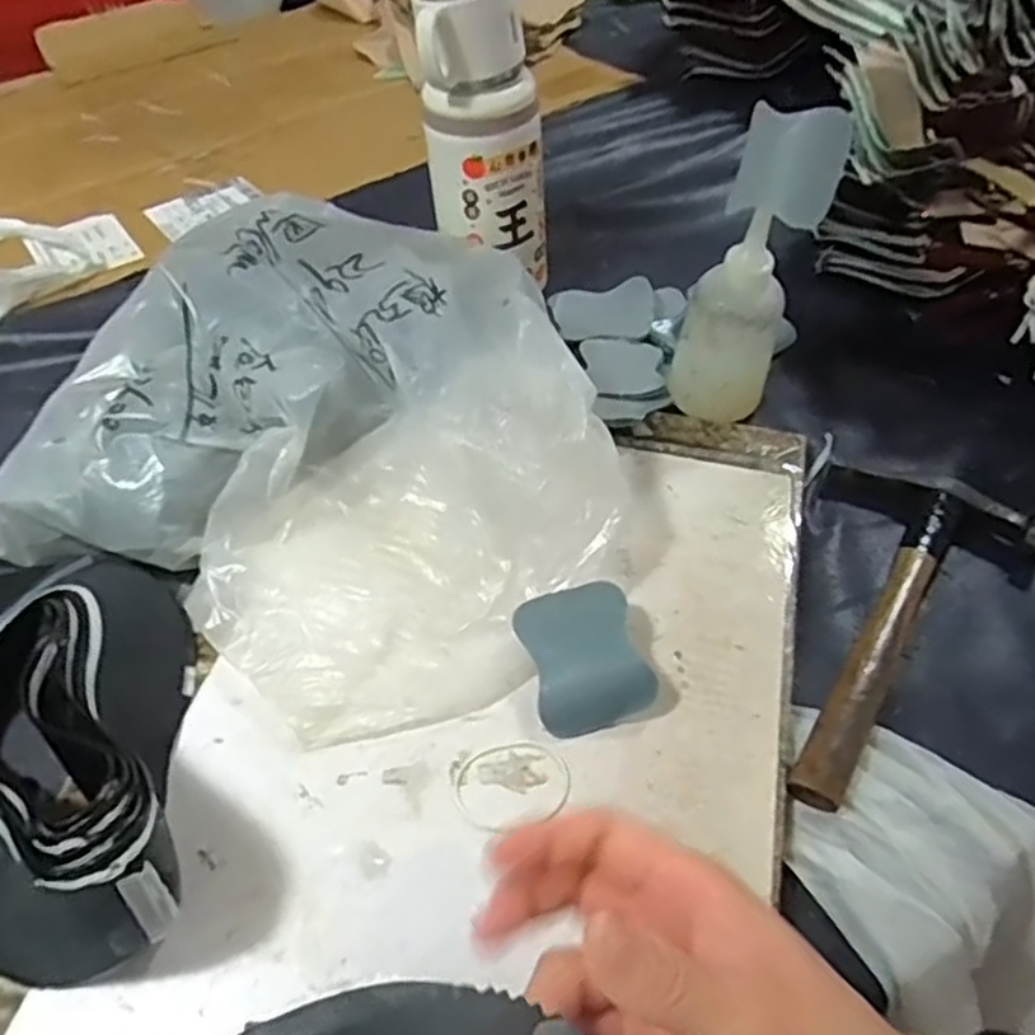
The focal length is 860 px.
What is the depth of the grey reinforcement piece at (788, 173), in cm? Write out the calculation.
Opposite edges: (829, 106), (793, 228)
Physical size: about 7.0 cm
Size in the image = sqrt((829 - 793)^2 + (228 - 106)^2) = 127 px
Distance from the camera = focal length * physical size / size in the image = 860 * 7.0 / 127 = 47.4 cm
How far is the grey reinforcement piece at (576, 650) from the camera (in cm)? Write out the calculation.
Opposite edges: (562, 590), (605, 729)
Physical size: about 7.4 cm
Size in the image = sqrt((605 - 562)^2 + (729 - 590)^2) = 145 px
Distance from the camera = focal length * physical size / size in the image = 860 * 7.4 / 145 = 43.9 cm
